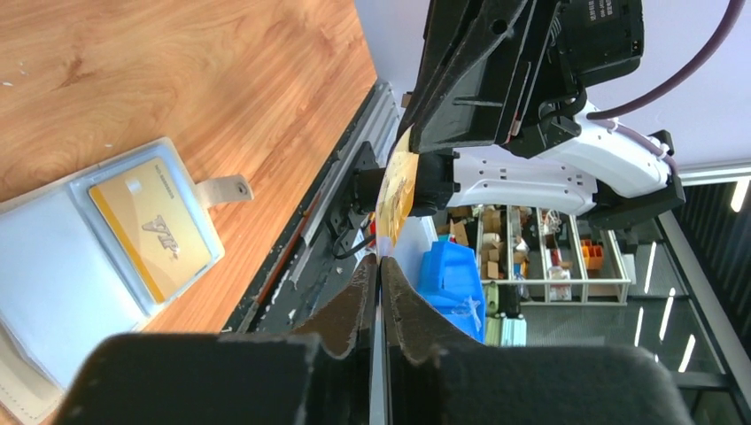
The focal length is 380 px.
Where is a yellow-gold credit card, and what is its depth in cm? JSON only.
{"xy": [139, 201], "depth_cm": 24.5}
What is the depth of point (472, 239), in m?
5.325
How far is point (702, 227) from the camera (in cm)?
398.9
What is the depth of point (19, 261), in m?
0.182
